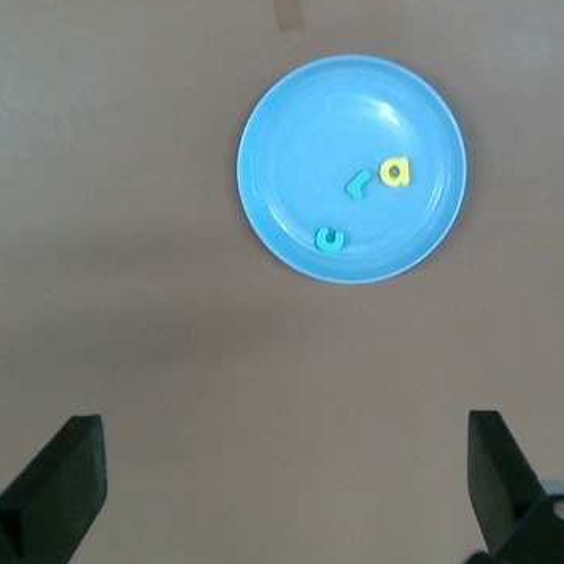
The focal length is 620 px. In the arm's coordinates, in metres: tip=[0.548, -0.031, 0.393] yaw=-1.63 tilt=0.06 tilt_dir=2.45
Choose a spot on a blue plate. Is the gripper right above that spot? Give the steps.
Blue plate: pixel (343, 220)
Going straight down, the gripper lands at: (333, 204)
Gap right in the image ≈ 0.010 m
Gap up in the image ≈ -0.014 m
Image right, in the arm's axes = (cos(yaw), sin(yaw)) = (cos(-1.63), sin(-1.63)) = (-0.059, -0.998)
Image up, in the arm's axes = (-sin(yaw), cos(yaw)) = (0.998, -0.059)
Move = gap right × image right + gap up × image up = 0.010 × (-0.059, -0.998) + (-0.014) × (0.998, -0.059) = (-0.015, -0.009) m
Goal = tip + move = (0.548, -0.031) + (-0.015, -0.009) = (0.533, -0.040) m
Length of the move = √((-0.015)² + (-0.009)²) = 0.017 m
Lined up (within 0.02 m)? 0.017 < 0.02, so yes
